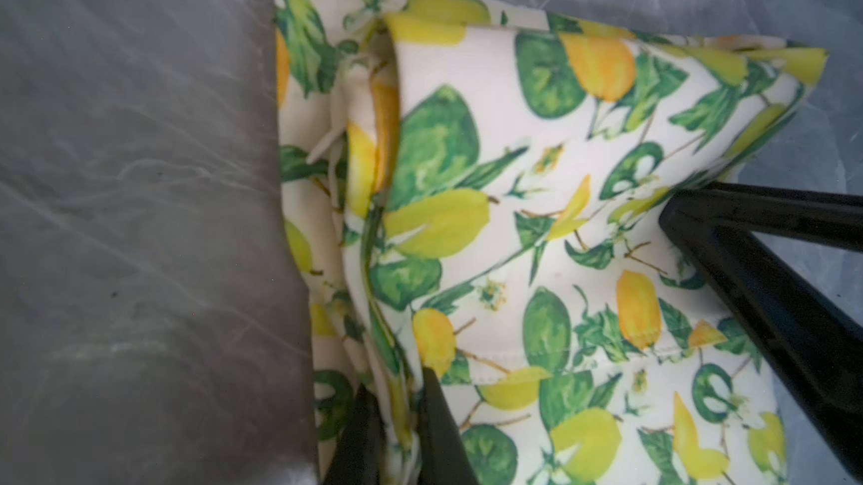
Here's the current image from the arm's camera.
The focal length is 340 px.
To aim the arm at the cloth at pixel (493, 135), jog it nineteen millimetres to the right and sixty-eight millimetres up.
